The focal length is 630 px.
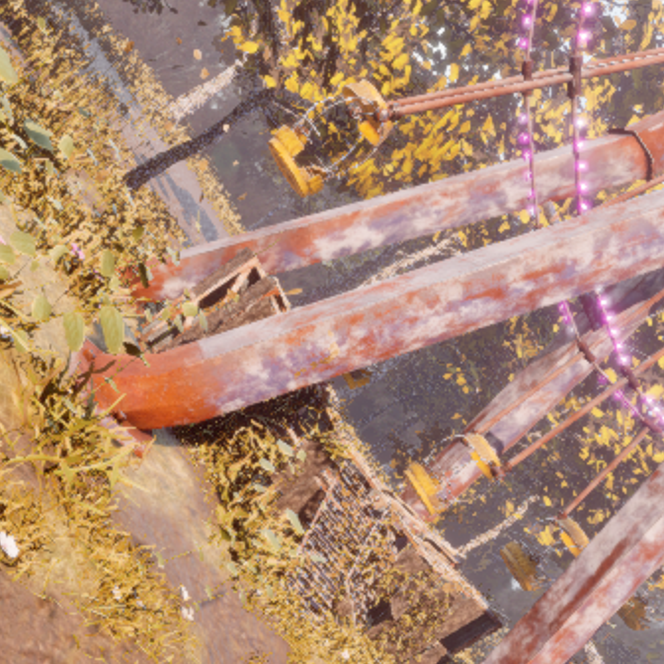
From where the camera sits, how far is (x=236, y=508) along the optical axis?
13018mm

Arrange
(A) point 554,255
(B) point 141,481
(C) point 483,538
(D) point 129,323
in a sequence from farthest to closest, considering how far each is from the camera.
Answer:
(C) point 483,538, (D) point 129,323, (A) point 554,255, (B) point 141,481

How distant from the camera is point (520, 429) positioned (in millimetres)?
24297

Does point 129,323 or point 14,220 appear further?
point 129,323

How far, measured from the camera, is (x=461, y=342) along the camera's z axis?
48.0 m

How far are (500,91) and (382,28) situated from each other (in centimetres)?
976

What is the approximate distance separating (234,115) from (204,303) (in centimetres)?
1188

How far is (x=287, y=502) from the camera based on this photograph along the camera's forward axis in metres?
16.8

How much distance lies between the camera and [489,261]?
13.7m

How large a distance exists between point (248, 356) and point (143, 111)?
38.8m

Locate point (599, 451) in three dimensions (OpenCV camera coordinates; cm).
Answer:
(1632, 768, 4172)

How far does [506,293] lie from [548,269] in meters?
1.02

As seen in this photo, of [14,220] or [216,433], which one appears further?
[216,433]

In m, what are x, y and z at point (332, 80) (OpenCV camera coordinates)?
(-0.15, -8.29, 22.12)

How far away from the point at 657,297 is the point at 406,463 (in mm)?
23822

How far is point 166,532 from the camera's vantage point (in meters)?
10.8

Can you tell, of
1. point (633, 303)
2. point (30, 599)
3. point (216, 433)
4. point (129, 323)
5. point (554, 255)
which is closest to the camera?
point (30, 599)

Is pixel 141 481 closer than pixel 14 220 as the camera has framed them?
Yes

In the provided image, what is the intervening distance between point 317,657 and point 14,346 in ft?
31.2

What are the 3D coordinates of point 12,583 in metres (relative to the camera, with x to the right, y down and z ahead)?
(-3.19, 2.52, 5.74)

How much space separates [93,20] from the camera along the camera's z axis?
4129cm

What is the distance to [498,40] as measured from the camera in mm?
26426

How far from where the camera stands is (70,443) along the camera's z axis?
7634mm
